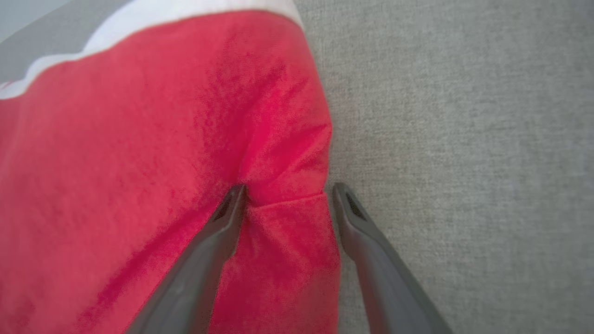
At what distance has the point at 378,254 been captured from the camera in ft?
0.244

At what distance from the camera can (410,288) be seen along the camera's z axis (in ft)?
0.206

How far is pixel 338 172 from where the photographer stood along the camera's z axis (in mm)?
115

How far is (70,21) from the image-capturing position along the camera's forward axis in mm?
203

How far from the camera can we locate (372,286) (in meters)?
0.069

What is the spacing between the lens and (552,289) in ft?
0.238

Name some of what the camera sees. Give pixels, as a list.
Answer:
- red cloth [139, 162]

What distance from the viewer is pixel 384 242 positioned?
3.08 inches

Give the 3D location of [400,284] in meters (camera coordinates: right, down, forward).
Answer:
(0.029, 0.029, 0.065)

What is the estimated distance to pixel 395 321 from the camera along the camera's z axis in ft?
0.190

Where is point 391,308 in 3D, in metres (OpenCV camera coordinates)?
(0.025, 0.033, 0.061)
